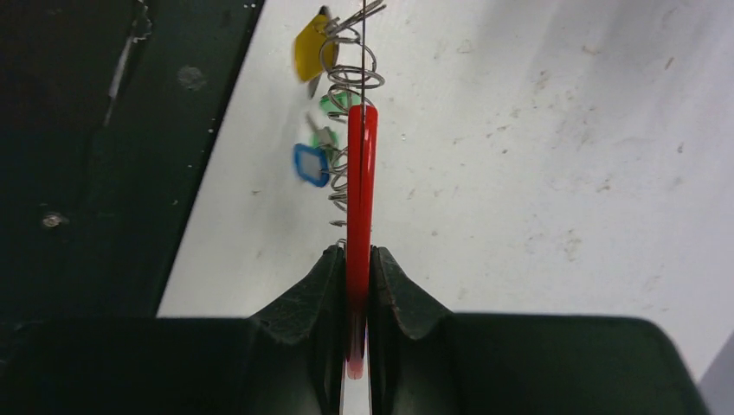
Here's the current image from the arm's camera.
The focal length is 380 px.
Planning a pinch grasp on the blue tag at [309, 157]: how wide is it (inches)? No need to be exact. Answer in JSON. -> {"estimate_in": 1}
